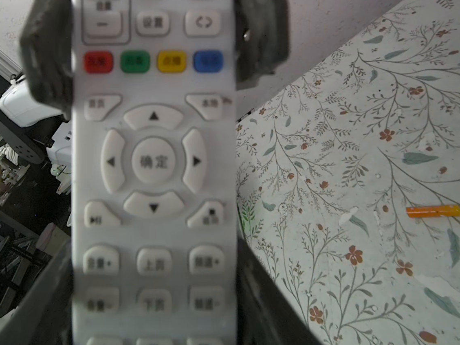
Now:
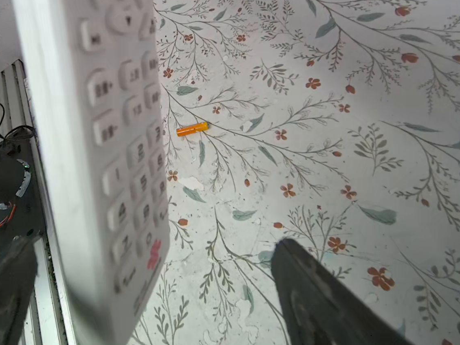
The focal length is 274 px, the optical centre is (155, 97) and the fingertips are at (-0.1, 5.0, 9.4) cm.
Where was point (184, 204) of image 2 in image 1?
[428, 312]
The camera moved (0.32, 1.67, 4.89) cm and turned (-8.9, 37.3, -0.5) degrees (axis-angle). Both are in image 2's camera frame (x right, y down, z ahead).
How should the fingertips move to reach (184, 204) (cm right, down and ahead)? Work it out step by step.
Match in image 1: (428, 312)
Lens distortion: small
With the camera's turn undone = (428, 312) rotated by (8.9, -37.3, 0.5) degrees = (182, 205)
Disparity in x = 182 − 184 = -2 px, too small to triangulate
Depth ≈ 32.6 cm
Right of the camera ≈ 3.4 cm
Down from the camera ≈ 11.9 cm
From the fingertips = (right, down, depth) − fingertips = (3.4, 11.9, 32.6) − (-0.1, 5.0, 9.4) = (3.5, 6.9, 23.2) cm
Would the fingertips close on that exact spot? no
